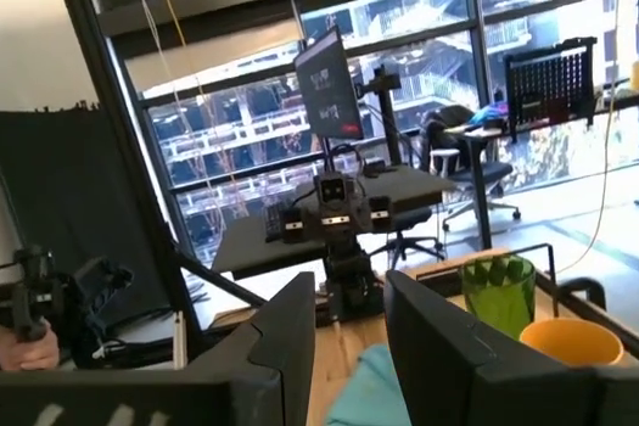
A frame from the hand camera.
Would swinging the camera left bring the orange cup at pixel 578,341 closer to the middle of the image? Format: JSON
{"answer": "no"}

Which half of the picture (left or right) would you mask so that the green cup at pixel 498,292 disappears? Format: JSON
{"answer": "right"}

